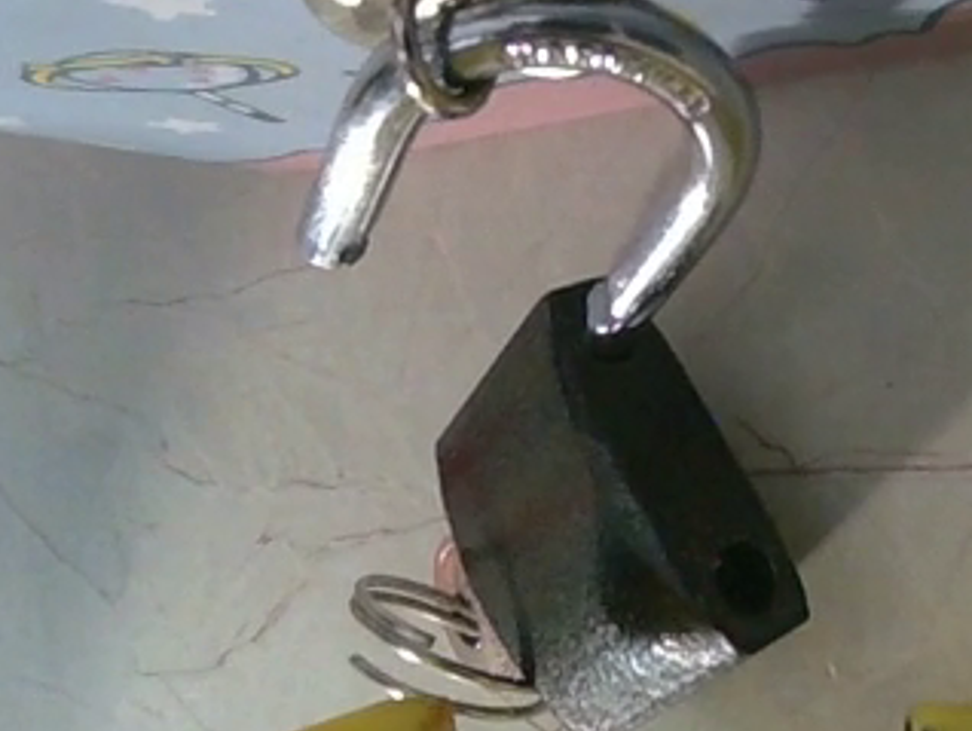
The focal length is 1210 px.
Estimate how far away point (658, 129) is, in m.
0.10
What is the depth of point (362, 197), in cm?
8.2
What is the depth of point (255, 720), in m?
0.14
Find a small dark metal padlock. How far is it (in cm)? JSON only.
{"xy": [622, 555], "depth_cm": 8.9}
